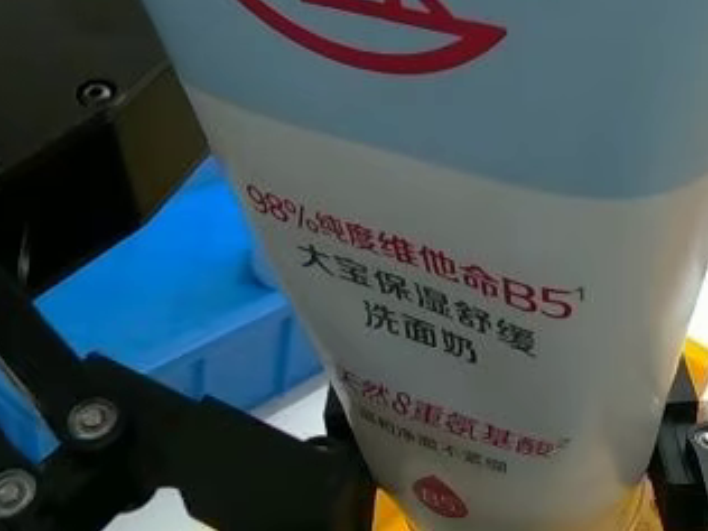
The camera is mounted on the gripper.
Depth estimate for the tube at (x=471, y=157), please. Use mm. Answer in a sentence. Relative to the camera, the tube at (x=471, y=157) sits at a depth of 81 millimetres.
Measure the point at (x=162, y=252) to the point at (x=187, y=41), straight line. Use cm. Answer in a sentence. distance from the point at (x=162, y=252) to the point at (x=187, y=41) is roughly 42.6 centimetres
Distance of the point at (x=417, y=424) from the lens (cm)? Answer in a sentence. In camera coordinates, the point at (x=417, y=424) has a depth of 13.0 centimetres.
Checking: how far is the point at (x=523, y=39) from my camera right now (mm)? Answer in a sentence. In this image, the depth of the point at (x=523, y=39) is roughly 69 millimetres.
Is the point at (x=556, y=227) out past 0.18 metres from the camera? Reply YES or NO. NO.
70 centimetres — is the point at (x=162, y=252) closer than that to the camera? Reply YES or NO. YES.
